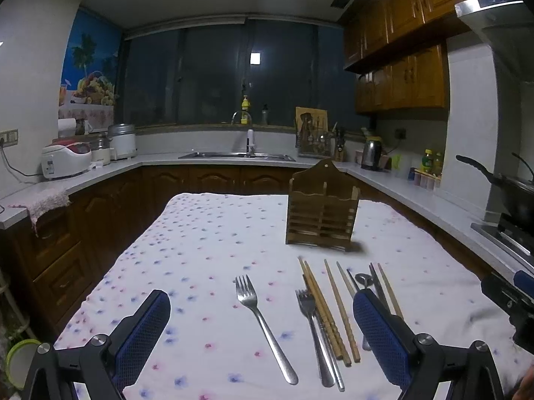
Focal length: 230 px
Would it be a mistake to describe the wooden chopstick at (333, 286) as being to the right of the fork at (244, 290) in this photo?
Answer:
no
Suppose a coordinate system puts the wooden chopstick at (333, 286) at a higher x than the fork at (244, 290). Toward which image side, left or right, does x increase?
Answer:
right
